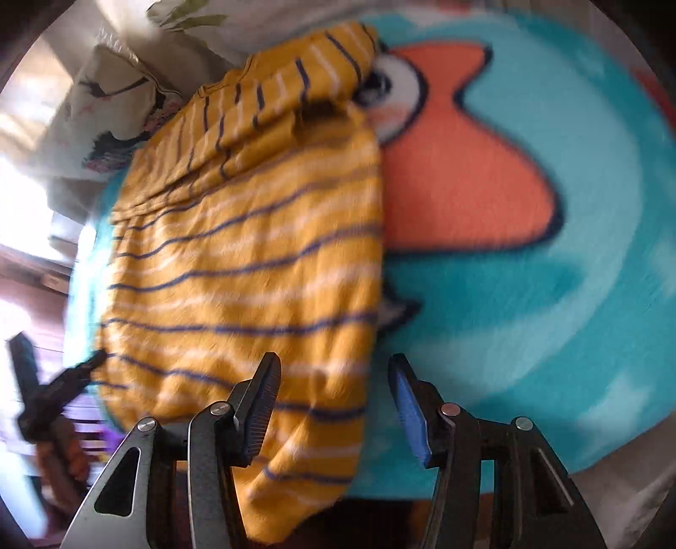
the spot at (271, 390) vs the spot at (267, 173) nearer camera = the spot at (271, 390)
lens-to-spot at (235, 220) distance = 18.7 centimeters
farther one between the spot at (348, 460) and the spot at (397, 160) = the spot at (397, 160)
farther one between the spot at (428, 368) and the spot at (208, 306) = the spot at (208, 306)
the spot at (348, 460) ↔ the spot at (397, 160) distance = 18.0 centimeters
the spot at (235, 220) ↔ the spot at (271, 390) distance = 13.9 centimeters
